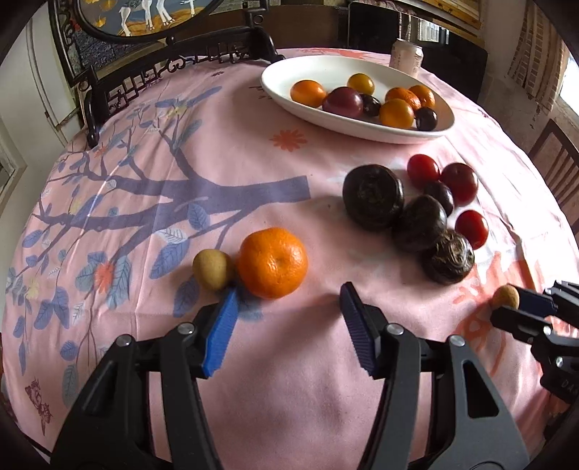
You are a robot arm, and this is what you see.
Can you estimate how far the orange mandarin at column 273, row 261 is from the dark carved wooden chair at column 211, row 45 (inches)? Just the number.
17.3
Ignore everything else; how wide is the small tan fruit (inches)? Just the number.
1.0
